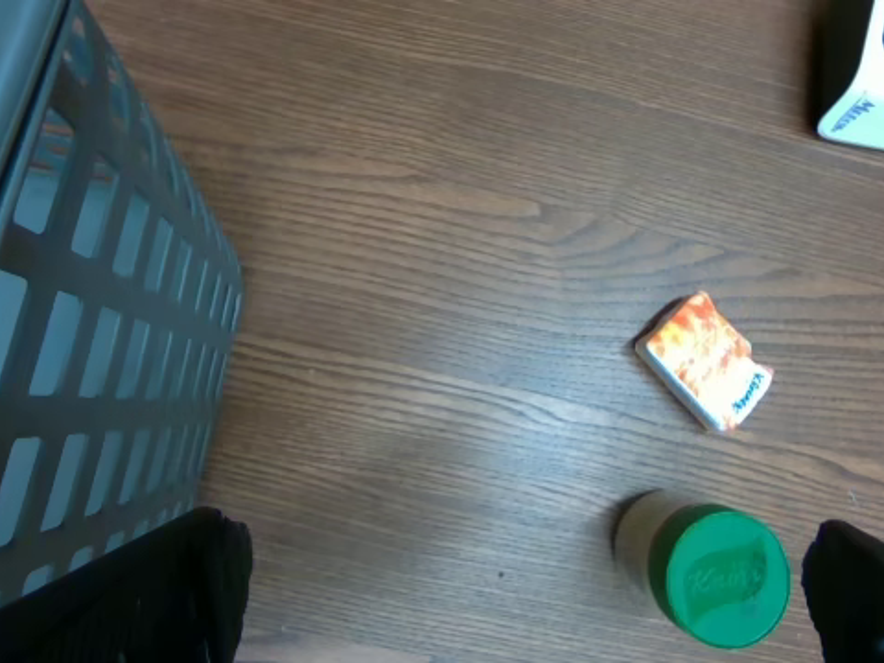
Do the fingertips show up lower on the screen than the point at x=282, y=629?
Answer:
No.
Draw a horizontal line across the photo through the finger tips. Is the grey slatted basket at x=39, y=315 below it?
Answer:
No.
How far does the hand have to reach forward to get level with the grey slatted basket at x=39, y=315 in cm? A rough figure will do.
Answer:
5 cm from the fingertips.
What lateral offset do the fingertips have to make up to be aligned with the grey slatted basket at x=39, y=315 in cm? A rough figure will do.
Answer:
Estimate: 11 cm to the left.
